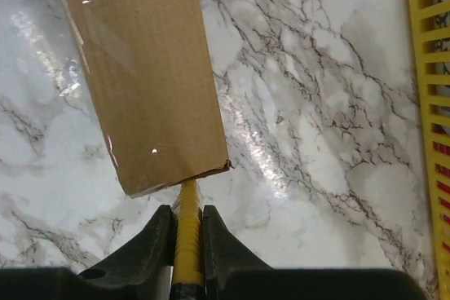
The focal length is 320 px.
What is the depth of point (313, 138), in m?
0.248
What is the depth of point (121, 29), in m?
0.124
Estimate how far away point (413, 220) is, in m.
0.278
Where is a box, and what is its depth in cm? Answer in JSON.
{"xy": [137, 23], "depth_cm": 12.5}
